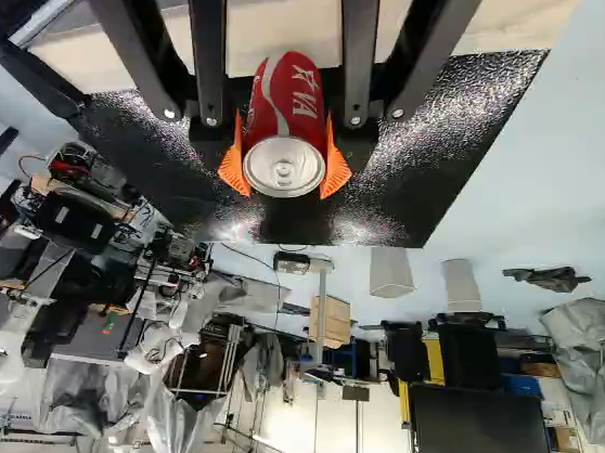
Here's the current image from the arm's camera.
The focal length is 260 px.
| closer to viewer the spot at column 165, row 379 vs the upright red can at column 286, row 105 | The upright red can at column 286, row 105 |
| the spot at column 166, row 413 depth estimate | 4.1m |
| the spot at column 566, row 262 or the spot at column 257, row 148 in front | The spot at column 257, row 148 |
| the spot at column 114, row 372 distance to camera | 2.8m |
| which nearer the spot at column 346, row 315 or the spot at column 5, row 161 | The spot at column 5, row 161 |
